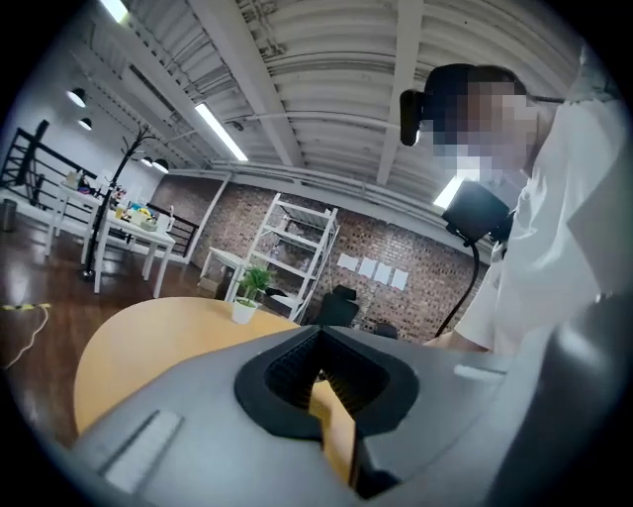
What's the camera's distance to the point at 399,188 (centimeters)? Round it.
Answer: 246
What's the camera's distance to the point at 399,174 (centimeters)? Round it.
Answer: 216
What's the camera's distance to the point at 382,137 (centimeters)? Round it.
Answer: 165
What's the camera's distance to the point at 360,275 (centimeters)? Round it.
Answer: 250
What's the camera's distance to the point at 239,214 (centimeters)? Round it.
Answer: 323
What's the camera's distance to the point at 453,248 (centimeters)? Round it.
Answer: 223
